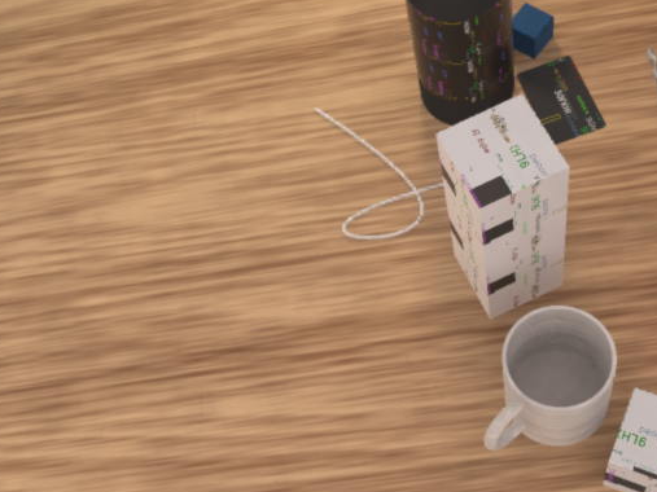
Using depth, how far is the box seen at (506, 203) from the mug seen at (555, 374)? Reply in plain English.
Roughly 19.5 centimetres in a straight line.
Camera distance of the spot at (612, 260)? Reply in plain English.
It's about 88.0 centimetres away.
Along the viewing direction, how far away is the spot at (21, 374)? Reply in plain English.
Around 93.2 centimetres.
what is distance of the spot at (526, 351) to the camera
Reply in plain English.
Around 83.3 centimetres.
